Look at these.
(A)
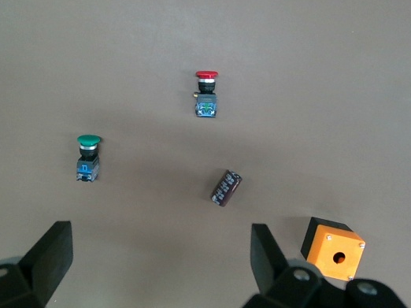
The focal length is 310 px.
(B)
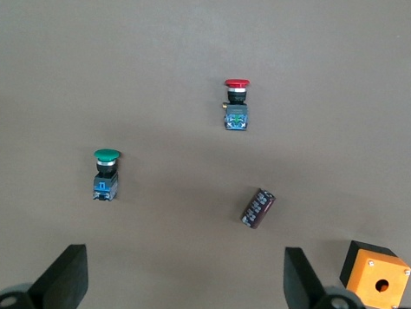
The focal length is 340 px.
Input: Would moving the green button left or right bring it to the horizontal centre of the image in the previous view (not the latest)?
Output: Right.
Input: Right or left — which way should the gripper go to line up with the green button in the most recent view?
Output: Left.
